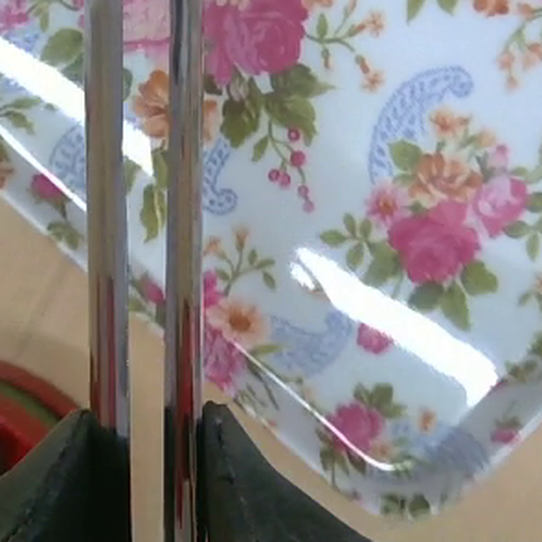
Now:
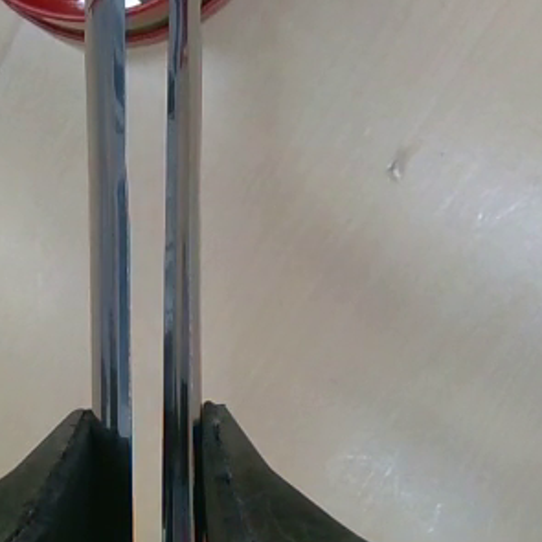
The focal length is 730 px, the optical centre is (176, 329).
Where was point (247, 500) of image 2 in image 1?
on the gripper
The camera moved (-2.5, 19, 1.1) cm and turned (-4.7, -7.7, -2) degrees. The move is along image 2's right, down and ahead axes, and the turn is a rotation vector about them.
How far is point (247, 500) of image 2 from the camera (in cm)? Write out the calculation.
In image 1: it moves with the camera, so can't triangulate
Depth: about 9.4 cm
